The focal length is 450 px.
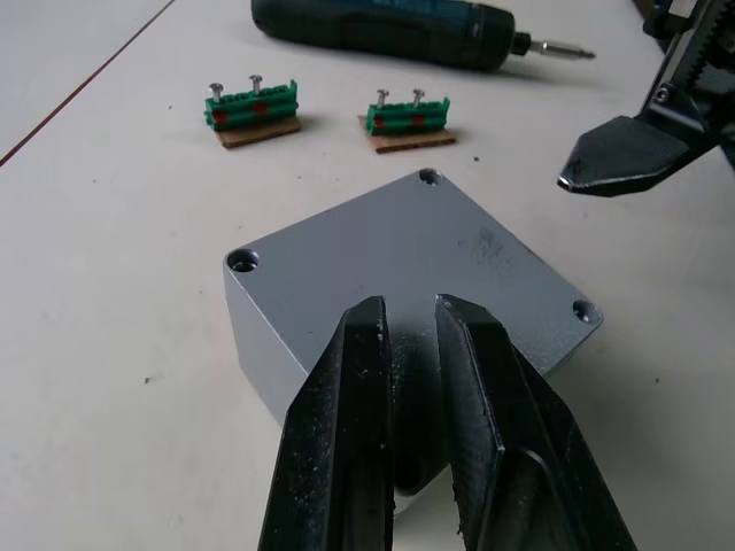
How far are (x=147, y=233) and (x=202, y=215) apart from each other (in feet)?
0.077

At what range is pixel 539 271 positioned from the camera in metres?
0.132

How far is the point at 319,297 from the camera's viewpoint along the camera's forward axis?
11.1 centimetres

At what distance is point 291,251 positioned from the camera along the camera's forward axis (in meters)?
0.118

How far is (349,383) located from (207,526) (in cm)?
8.8

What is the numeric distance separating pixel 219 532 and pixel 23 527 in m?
0.050

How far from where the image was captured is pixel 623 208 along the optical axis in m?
0.241

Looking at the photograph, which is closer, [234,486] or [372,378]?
[372,378]

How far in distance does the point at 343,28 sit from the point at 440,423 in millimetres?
267

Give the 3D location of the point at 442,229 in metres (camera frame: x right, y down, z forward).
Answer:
(0.022, -0.013, 0.135)

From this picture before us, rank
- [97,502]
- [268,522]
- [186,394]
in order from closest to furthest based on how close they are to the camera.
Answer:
[268,522], [97,502], [186,394]

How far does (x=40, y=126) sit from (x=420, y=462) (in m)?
0.234

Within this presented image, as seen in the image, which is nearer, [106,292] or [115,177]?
[106,292]

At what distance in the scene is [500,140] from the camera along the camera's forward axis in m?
0.263

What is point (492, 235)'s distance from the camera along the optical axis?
138 mm

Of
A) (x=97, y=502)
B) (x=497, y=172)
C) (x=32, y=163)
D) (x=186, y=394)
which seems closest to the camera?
(x=97, y=502)

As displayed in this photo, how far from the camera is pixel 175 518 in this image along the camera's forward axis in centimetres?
12.4

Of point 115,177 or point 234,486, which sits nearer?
point 234,486

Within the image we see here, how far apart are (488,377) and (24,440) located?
136 mm

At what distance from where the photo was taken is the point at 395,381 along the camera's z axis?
0.322 feet

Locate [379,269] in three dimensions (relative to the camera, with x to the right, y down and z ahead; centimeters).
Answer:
(0.3, -0.1, 12.0)

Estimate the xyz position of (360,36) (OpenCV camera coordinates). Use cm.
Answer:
(-0.4, -15.1, 28.5)

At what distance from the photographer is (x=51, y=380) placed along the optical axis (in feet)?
0.463
